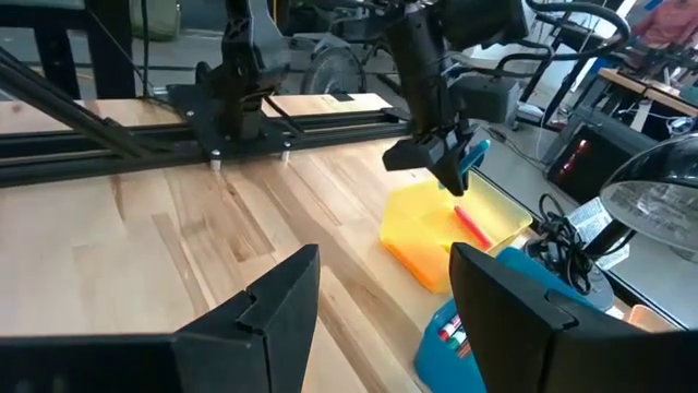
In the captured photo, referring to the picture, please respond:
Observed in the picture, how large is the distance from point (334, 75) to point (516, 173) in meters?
1.611

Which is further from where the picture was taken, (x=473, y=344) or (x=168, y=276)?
(x=168, y=276)

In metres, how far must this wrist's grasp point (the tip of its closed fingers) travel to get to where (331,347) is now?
0.251

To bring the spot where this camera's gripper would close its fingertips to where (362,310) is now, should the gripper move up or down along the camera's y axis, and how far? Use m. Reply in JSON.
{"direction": "down", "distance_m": 0.101}

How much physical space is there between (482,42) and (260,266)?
0.311 m

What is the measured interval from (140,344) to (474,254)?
80mm

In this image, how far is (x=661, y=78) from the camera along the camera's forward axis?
2537 mm

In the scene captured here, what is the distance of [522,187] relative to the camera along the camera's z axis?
258.2 cm

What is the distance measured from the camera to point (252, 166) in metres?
0.505

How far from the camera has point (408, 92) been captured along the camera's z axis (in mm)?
369

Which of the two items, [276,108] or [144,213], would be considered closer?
[144,213]

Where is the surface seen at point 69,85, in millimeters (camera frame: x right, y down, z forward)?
(-875, -335, 1064)

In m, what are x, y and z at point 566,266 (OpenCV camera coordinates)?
(0.277, 0.094, 0.459)

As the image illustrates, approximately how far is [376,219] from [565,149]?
278.5 centimetres

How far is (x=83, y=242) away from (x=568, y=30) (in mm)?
3688

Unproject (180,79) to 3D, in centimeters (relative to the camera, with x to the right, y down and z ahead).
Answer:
(-129.0, -85.8, 258.0)

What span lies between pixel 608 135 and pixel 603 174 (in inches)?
10.30

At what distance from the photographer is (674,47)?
2515 mm

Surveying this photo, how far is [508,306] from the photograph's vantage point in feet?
0.236

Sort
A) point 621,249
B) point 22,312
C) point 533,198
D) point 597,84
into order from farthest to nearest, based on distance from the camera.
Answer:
point 597,84 > point 533,198 > point 621,249 > point 22,312

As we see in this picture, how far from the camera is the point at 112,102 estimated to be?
533 mm

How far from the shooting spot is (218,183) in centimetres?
45.6

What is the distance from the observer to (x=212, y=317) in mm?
63

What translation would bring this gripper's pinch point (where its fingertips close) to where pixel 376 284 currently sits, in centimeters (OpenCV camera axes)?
(1.4, 8.2, 29.2)

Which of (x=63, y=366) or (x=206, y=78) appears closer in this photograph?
(x=63, y=366)

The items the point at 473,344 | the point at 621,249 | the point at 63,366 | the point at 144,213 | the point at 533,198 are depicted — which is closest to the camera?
the point at 63,366

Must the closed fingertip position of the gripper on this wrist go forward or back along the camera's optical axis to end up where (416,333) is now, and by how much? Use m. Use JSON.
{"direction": "forward", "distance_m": 0.254}
